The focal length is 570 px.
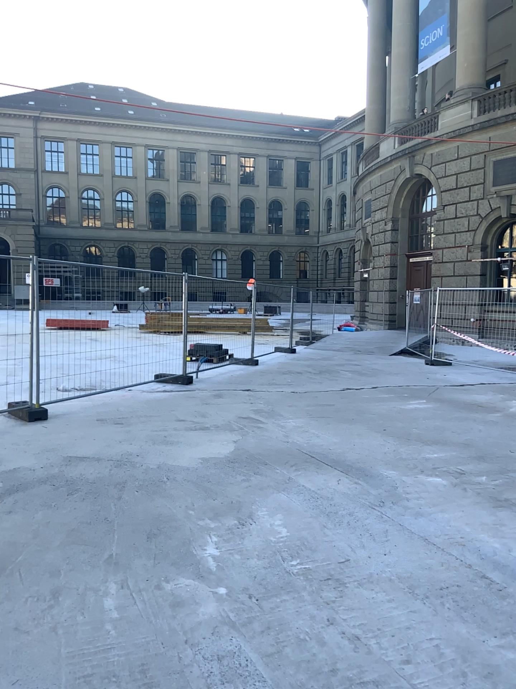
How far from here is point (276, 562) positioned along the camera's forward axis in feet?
11.1

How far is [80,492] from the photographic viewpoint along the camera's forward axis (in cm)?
436

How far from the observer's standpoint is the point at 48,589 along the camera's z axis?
118 inches

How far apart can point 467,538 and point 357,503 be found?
860 mm

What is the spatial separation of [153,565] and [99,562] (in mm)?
313

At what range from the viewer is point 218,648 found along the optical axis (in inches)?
100

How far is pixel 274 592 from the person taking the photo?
3.05 m

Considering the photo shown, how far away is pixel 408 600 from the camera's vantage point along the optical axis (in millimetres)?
3002

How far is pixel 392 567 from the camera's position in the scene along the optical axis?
3352 millimetres

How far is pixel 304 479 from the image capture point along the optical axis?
489 cm

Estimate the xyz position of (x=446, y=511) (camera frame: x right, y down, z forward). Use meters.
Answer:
(1.41, 1.30, 4.25)

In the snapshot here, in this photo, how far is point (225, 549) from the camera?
354cm

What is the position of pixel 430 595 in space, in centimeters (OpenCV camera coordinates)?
(93, 138, 306)

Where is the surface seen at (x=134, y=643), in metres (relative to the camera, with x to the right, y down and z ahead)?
(-0.55, 1.38, 2.57)
